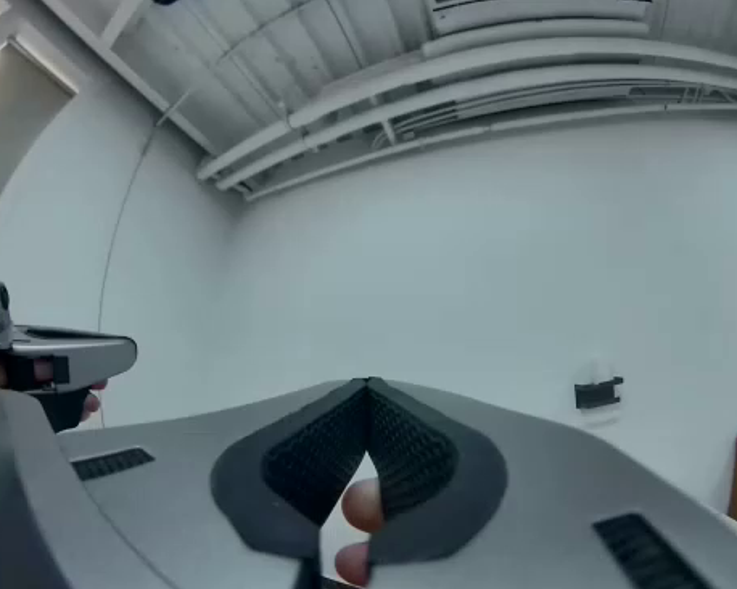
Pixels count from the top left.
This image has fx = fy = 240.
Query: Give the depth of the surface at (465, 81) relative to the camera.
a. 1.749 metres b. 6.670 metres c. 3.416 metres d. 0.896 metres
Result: d
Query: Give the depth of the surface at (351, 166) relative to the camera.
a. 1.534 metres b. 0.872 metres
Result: a
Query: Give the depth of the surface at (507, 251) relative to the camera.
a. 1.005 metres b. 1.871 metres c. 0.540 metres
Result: a
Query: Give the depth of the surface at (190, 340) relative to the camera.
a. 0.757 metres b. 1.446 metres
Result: b
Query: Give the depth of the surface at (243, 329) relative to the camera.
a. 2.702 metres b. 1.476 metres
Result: b
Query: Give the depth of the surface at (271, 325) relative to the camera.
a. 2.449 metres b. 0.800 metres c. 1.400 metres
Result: c
